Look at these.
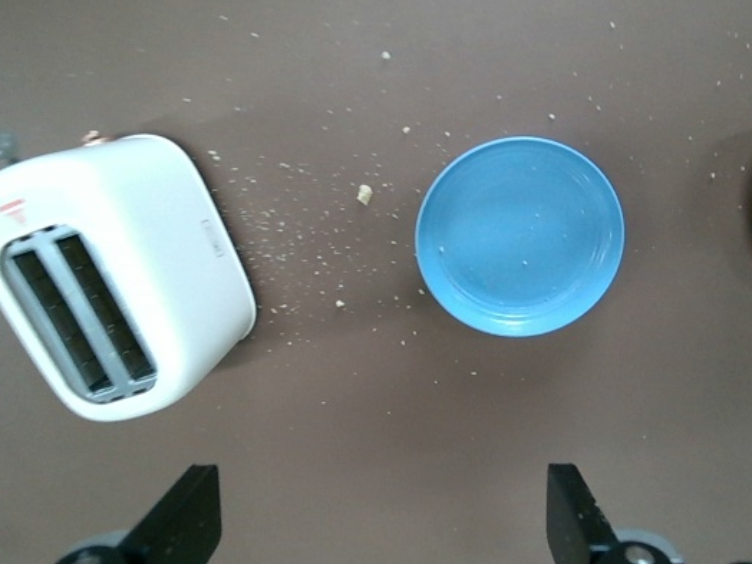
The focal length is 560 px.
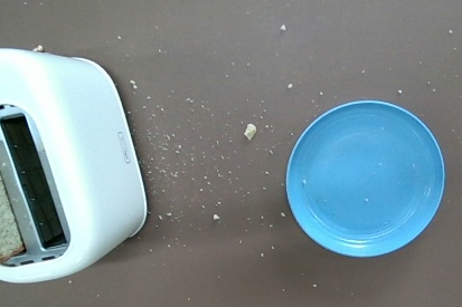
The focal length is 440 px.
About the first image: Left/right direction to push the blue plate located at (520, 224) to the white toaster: left.
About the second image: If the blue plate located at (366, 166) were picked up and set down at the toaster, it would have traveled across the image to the left.
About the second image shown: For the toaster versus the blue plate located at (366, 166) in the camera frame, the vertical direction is up.
